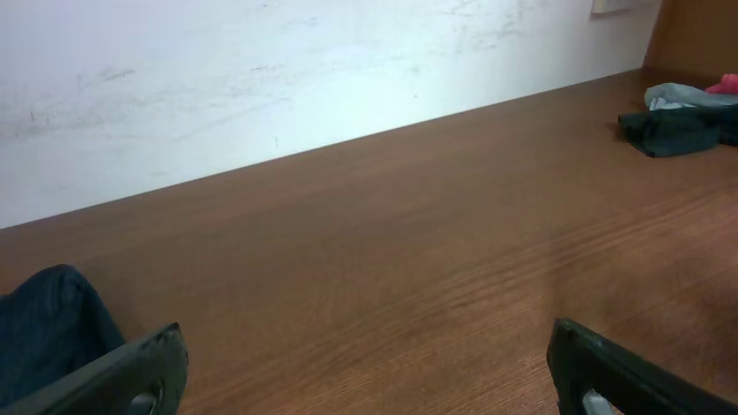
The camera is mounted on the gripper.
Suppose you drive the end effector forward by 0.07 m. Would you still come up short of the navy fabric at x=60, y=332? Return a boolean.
True
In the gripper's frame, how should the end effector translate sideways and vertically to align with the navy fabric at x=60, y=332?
0.240 m to the left, 0.140 m down.
